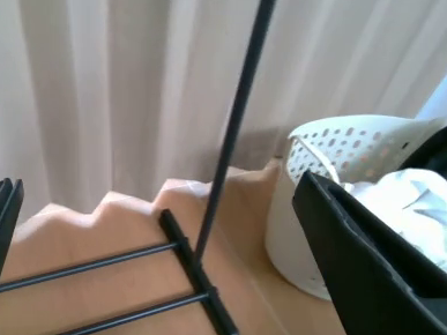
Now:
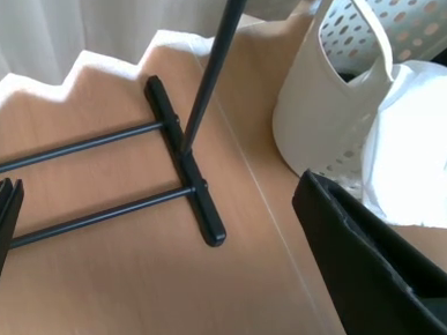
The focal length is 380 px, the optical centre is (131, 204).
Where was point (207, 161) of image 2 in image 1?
[216, 276]
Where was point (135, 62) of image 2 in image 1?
[151, 201]
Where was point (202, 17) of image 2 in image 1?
[202, 168]
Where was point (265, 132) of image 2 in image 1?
[260, 251]
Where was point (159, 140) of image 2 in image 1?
[174, 257]
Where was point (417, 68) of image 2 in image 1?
[356, 184]
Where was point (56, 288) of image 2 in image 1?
out of view
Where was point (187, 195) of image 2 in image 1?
[202, 300]
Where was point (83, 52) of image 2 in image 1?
[109, 192]
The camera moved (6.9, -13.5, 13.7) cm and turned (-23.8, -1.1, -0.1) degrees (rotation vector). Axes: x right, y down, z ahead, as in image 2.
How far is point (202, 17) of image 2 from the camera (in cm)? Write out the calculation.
Same point in image 1: (202, 168)
Lens distortion: small
With the camera's turn undone = (202, 168) rotated by (23.8, 1.1, 0.1) degrees = (220, -9)
Parallax in y = -9 - 17 = -26 px
Pixels from centre = -9 - 204 = -213 px
Depth = (focal length · move down - pixels from centre · move ahead) / parallax = (380 · (-13.5) - (-213) · 13.7) / (-26) = (-5130 - (-2918.1)) / (-26) = -2211.9 / (-26) = 85.1 cm
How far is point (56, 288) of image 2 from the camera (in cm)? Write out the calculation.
Same point in image 1: out of view, so can't triangulate
Depth ≈ 72.6 cm
